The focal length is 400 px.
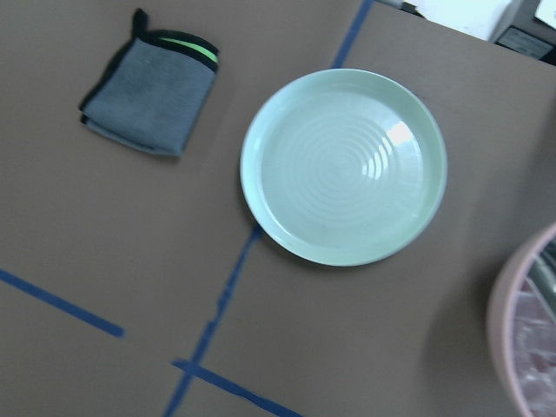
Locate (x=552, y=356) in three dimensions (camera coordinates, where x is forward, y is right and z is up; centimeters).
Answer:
(31.1, 21.5, -11.7)

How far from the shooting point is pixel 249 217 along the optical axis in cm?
38.6

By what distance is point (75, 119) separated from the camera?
0.409 m

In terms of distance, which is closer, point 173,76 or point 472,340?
point 472,340

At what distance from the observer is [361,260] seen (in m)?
0.368

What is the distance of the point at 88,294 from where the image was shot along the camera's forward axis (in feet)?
1.254

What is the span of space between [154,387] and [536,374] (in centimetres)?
32.4

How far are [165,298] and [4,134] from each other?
24.0 centimetres

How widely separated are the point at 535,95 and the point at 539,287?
192 millimetres

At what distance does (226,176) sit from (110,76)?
0.161 meters

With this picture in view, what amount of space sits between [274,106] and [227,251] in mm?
148

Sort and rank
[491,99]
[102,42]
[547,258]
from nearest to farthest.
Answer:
[547,258], [491,99], [102,42]

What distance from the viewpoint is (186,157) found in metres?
0.397

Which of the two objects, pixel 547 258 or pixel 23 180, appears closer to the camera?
pixel 547 258

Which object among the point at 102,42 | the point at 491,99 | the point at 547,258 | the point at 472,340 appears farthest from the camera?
the point at 102,42

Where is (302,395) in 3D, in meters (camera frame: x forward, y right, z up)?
(0.362, 0.022, -0.171)

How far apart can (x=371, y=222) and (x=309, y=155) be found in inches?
3.42

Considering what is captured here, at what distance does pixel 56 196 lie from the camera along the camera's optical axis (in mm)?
397

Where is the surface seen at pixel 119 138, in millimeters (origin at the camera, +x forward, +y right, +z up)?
(402, -159, 69)

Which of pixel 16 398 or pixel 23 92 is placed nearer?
pixel 16 398

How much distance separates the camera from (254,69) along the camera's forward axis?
407 mm

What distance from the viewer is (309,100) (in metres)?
0.393

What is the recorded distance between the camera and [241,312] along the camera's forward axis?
1.226ft
